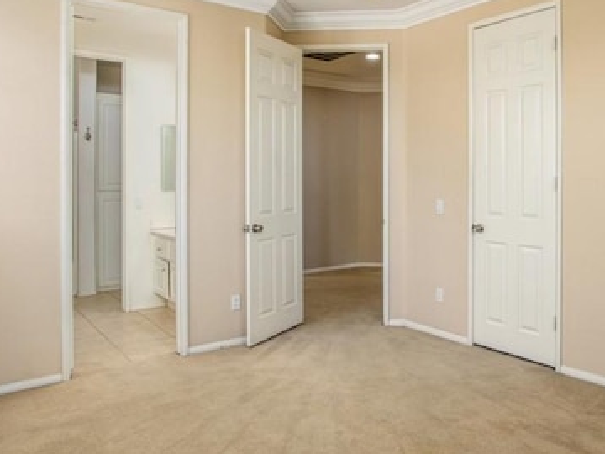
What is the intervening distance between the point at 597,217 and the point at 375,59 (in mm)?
3681

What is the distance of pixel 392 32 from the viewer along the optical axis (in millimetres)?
4288

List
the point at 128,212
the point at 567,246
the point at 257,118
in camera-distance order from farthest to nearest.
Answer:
the point at 128,212, the point at 257,118, the point at 567,246

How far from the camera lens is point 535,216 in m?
3.32

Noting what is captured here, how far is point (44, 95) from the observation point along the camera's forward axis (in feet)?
11.0

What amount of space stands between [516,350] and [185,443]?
2178 millimetres

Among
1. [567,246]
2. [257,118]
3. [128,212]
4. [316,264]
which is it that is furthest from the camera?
[316,264]

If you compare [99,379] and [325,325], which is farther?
[325,325]

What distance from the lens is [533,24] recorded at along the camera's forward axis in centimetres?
321

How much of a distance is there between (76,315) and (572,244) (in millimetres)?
4218

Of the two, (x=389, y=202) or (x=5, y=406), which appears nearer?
(x=5, y=406)

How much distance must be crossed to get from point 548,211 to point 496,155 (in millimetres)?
569

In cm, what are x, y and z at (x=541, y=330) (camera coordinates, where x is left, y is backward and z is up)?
(-158, -333, -69)

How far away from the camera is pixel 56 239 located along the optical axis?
136 inches

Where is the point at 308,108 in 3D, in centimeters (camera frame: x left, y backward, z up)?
(-10, -724, 163)

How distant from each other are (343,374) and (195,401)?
0.88 m

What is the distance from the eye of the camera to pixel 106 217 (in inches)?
235

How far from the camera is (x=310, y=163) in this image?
7.31m

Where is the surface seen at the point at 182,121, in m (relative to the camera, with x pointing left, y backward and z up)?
(0.81, -3.81, 0.74)

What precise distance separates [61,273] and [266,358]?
137 centimetres

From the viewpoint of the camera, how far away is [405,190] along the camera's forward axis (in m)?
4.34

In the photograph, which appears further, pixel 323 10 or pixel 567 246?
pixel 323 10

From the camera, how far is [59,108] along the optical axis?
3390 millimetres
